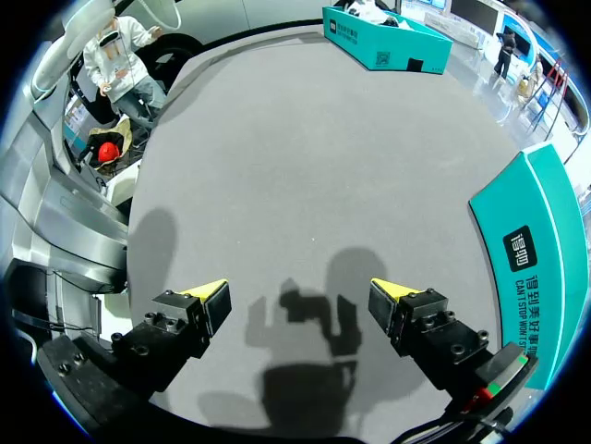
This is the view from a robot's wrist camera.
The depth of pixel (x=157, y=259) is 10.1 inches.
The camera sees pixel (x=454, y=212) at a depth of 9.0 inches.
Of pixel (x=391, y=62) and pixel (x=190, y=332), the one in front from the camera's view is pixel (x=190, y=332).
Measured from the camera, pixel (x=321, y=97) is 13.8 inches away.
